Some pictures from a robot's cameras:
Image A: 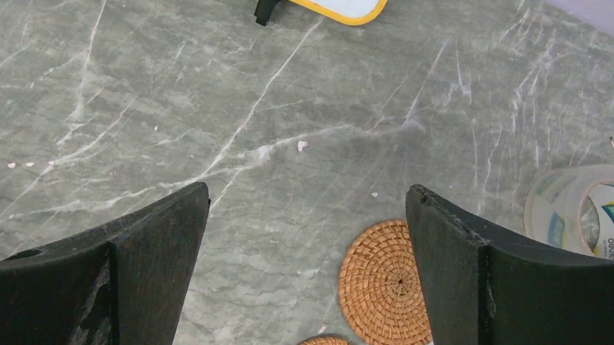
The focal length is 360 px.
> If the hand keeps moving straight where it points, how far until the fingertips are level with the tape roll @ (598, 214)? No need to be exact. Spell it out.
Ten centimetres
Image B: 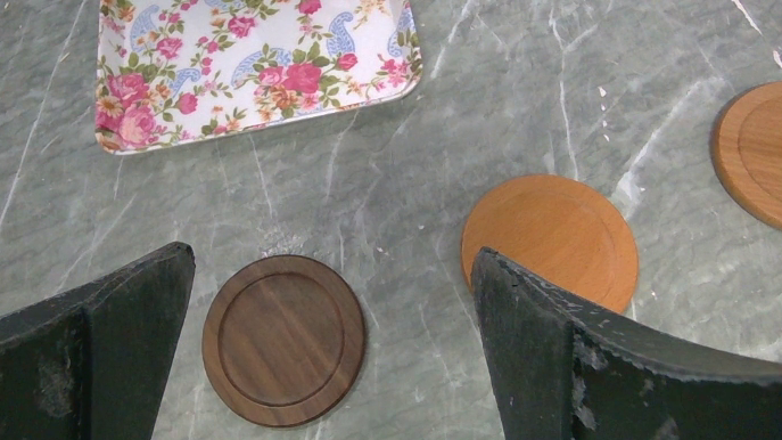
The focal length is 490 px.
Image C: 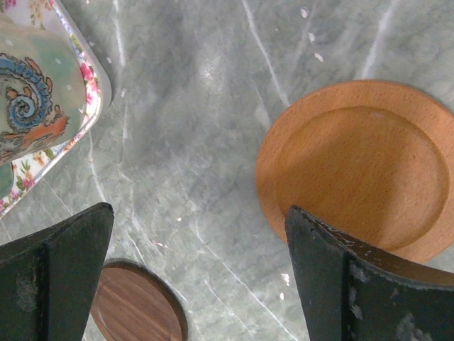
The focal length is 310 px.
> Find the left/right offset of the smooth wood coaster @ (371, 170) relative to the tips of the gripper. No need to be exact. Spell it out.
Eight centimetres to the right
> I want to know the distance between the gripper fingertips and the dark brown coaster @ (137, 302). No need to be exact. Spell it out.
Twelve centimetres
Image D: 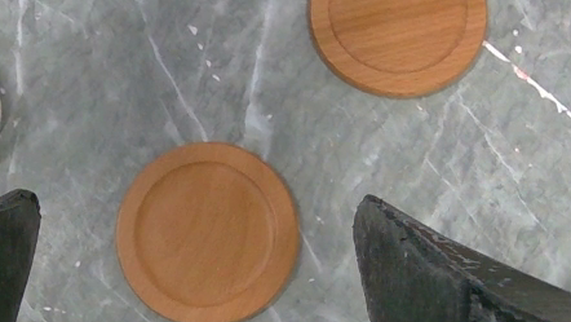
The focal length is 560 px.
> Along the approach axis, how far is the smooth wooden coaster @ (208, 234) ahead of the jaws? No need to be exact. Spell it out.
Six centimetres
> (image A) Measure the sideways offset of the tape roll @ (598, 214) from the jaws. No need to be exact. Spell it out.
Twenty-nine centimetres to the right
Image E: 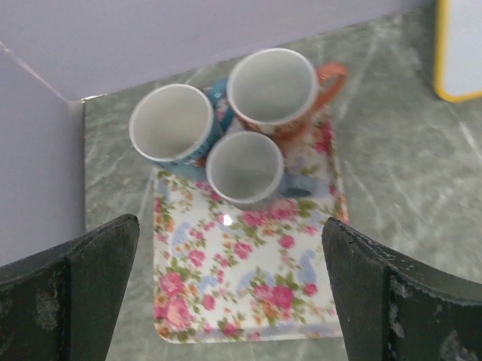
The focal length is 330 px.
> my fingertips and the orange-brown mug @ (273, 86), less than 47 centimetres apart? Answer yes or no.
Yes
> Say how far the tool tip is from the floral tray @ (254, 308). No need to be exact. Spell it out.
Twenty-two centimetres
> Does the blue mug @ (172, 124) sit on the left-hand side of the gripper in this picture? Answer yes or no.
Yes
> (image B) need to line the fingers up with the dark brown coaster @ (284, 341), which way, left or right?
Left
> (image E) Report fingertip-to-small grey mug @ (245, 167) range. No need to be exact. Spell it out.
Seventeen centimetres
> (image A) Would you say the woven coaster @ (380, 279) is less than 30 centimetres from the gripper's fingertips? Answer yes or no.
Yes
